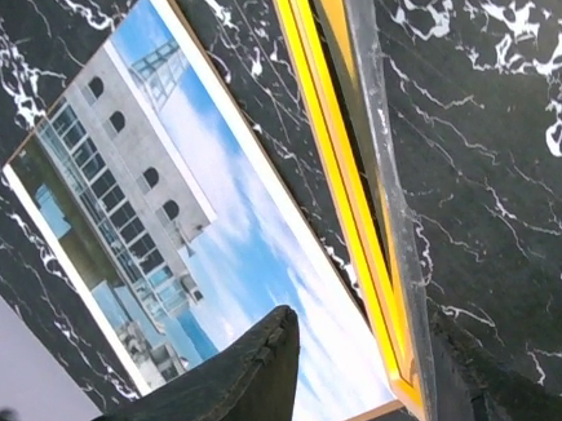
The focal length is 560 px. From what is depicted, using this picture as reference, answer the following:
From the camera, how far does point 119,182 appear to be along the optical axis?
56.5 cm

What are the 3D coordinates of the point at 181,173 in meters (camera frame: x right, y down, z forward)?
(-0.086, -0.032, 0.519)

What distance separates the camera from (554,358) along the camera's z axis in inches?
14.45

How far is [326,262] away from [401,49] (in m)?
0.175

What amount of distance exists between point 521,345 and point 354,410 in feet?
0.531

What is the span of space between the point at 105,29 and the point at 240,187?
0.192m

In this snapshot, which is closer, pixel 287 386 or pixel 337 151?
pixel 287 386

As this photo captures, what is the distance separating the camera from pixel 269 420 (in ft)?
0.324

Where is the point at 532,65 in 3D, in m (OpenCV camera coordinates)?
(0.159, -0.093, 0.340)

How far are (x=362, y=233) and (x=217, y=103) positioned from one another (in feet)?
0.537

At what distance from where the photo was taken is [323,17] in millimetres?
409

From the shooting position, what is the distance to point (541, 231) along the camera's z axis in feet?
1.166

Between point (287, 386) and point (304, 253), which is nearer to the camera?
point (287, 386)

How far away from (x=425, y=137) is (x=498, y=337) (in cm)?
15.6

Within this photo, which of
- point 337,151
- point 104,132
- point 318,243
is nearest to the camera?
point 337,151

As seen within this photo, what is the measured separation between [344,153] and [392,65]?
0.238 feet

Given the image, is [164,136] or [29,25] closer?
[164,136]

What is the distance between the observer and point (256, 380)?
0.093m

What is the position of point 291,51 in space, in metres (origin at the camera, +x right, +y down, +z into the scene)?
(0.010, -0.119, 0.433)

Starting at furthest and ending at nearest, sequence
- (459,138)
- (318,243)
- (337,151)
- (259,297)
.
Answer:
(259,297), (318,243), (337,151), (459,138)

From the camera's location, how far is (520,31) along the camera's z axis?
340 mm

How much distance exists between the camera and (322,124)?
432 mm

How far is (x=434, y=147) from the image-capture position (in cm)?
38.7
